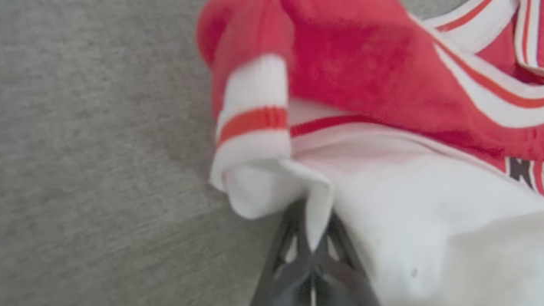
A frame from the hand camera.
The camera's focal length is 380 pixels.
Depth-wise, of the point at x=472, y=3 and the point at x=51, y=231, the nearer is the point at x=51, y=231.
Between the point at x=152, y=183 and the point at x=501, y=22, the one closer to the camera is the point at x=152, y=183.
The point at x=92, y=202 is at a depth of 10.6 centimetres.
The image puts the point at x=107, y=19 at a depth of 11.8 centimetres.
Looking through the camera, the point at x=325, y=27 is about 11.5 centimetres away.
